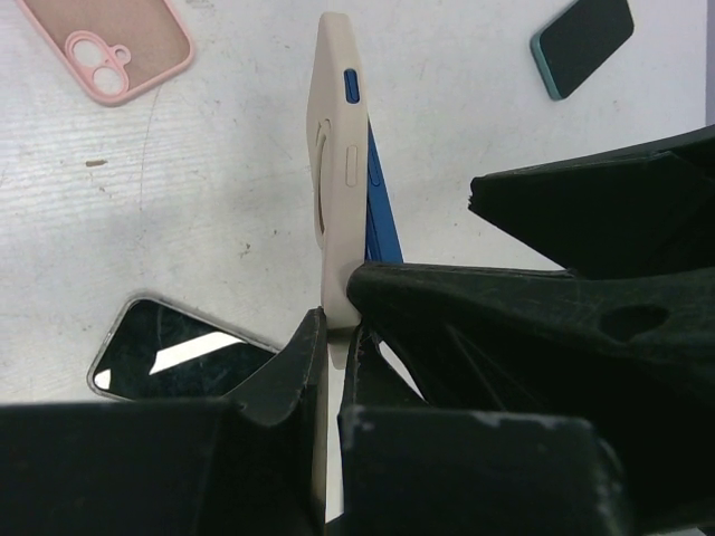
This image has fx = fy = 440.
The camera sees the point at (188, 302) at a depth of 31.8 cm.
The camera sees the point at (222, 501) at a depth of 3.6 cm.
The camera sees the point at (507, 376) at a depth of 9.6 cm.
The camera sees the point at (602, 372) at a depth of 7.6 cm.
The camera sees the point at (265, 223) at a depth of 33.5 cm.
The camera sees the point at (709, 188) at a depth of 12.0 cm.
